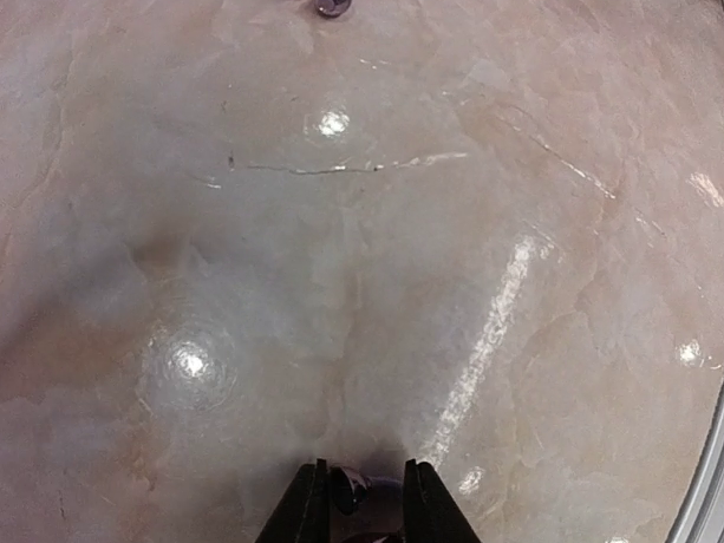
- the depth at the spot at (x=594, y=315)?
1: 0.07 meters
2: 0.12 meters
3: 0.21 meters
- 2
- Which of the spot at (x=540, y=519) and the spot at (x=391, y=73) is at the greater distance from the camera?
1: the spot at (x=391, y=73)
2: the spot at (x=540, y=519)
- 1
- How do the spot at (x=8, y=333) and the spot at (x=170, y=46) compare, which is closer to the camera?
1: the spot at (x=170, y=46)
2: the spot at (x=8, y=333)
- 2
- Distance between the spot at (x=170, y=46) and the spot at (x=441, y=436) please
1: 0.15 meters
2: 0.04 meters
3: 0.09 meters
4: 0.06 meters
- 1
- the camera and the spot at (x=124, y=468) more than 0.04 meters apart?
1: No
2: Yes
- 2
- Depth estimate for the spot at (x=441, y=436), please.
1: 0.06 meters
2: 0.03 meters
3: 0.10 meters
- 3
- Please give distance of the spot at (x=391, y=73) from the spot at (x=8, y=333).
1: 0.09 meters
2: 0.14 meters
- 2
